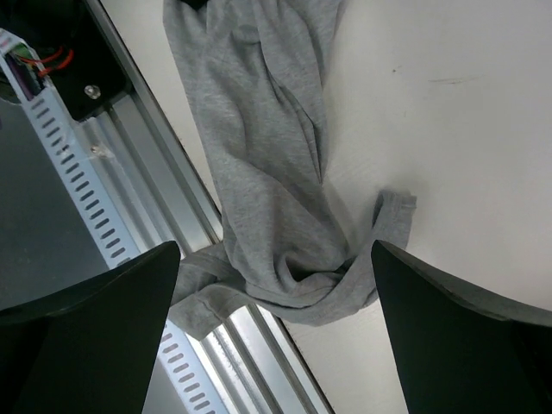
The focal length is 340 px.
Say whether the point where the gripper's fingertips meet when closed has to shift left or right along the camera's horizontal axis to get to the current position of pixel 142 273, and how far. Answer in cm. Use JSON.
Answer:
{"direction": "left", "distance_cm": 4.4}

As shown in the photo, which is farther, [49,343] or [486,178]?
[486,178]

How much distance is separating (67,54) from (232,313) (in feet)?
0.983

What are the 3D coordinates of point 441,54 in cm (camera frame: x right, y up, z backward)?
(14.2, 13.6, -28.9)

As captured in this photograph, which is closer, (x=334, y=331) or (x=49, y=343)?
(x=49, y=343)

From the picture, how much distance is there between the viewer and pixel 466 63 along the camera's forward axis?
28.6 cm

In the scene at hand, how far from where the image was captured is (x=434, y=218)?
294 millimetres

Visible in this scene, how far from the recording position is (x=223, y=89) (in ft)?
0.933

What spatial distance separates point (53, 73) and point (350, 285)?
1.152 feet

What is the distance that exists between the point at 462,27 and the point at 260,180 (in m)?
0.219

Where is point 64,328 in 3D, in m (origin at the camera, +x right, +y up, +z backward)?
(-0.046, -0.025, -0.072)

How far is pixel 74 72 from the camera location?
0.329m

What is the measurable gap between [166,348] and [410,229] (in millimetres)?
262

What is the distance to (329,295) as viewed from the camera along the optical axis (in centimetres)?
27.3

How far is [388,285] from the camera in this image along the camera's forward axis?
13.0 cm

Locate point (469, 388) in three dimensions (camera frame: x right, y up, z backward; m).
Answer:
(0.044, -0.040, -0.076)

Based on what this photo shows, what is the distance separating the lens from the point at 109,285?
96 millimetres

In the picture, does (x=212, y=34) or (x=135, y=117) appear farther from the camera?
(x=135, y=117)

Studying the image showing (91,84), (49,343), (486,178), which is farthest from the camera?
(91,84)

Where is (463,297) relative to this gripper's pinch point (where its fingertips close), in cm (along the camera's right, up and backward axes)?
(4.9, -0.4, 6.4)

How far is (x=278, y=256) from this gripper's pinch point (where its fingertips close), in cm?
11.4

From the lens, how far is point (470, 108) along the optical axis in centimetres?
28.7

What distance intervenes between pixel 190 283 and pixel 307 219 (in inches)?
5.37

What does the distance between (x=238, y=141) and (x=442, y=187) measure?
0.594 feet

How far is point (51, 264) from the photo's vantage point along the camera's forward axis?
35.3 centimetres

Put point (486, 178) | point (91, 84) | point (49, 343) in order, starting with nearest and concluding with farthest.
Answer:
1. point (49, 343)
2. point (486, 178)
3. point (91, 84)

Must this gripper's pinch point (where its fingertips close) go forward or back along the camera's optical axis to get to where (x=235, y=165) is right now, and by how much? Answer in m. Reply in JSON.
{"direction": "forward", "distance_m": 0.119}
